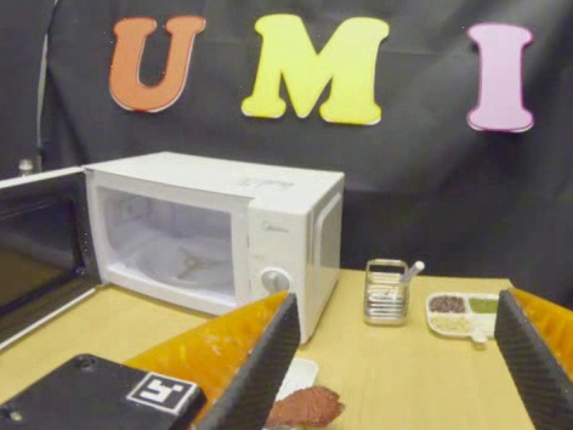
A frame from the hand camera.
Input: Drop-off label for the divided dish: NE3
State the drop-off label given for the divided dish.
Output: NE3
Input: Say the depth of the point at x=387, y=290. Report lengths in inches.
Output: ~27.4 inches
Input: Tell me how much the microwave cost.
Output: I can't tell its price from the photo.
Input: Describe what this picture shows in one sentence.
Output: A gripper with orange-lined fingers reaches over a wooden table holding an open white microwave, a clear container, a divided dish of seasonings and a reddish-brown piece of food, with the colourful letters U, M and I on a black backdrop behind.
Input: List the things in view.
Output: A microwave with its door open, a clear container, a divided dish of seasonings, a reddish-brown piece of food on something white, a gripper, a table, a black backdrop and three colourful letters.
